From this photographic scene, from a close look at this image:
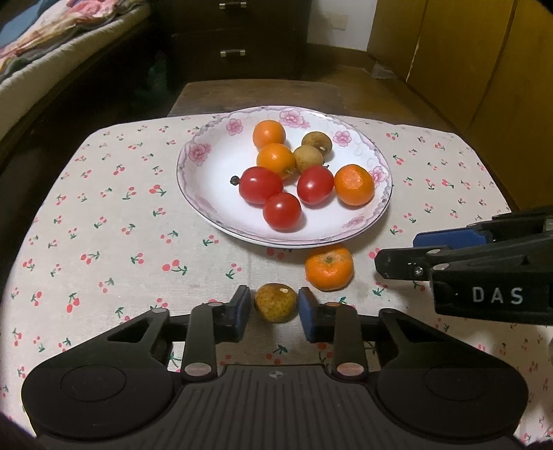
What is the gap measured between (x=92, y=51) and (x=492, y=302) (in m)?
0.635

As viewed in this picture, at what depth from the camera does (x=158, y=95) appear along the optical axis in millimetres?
769

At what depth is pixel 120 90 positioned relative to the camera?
0.486 meters

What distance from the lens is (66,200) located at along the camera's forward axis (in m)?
0.209

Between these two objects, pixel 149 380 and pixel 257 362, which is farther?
pixel 257 362

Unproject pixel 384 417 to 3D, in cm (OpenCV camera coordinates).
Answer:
(2.3, 4.0, 4.2)

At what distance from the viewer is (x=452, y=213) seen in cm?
23.1

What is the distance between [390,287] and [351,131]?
6.40 inches

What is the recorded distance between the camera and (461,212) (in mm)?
234

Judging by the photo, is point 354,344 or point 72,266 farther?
point 72,266

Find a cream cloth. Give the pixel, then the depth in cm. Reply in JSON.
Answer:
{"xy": [104, 214], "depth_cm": 20.3}

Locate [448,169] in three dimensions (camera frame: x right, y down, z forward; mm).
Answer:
(223, -84, 275)

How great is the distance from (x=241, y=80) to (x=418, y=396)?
0.489 metres

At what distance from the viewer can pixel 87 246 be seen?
0.181m

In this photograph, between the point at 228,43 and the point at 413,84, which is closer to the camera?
the point at 228,43

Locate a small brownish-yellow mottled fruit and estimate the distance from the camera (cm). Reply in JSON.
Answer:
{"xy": [276, 302], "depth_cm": 15.2}

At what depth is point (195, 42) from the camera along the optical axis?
0.713 metres

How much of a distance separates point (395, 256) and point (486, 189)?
0.837 ft

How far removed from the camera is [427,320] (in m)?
0.167
